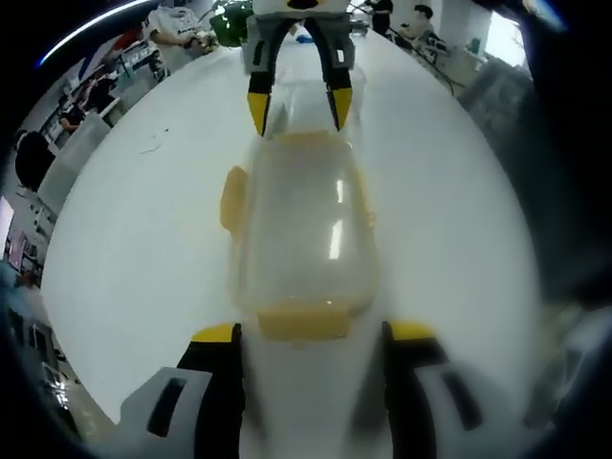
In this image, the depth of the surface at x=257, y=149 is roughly 220 mm.
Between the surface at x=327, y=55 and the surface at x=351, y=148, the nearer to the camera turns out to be the surface at x=327, y=55.
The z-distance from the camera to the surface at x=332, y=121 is 239 mm.
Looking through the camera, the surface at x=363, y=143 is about 215 mm away.
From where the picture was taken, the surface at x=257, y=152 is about 217 mm away.
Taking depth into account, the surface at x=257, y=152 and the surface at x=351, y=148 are 108 mm apart.
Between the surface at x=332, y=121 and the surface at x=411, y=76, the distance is 330 mm.
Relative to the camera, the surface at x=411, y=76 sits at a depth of 344 mm.
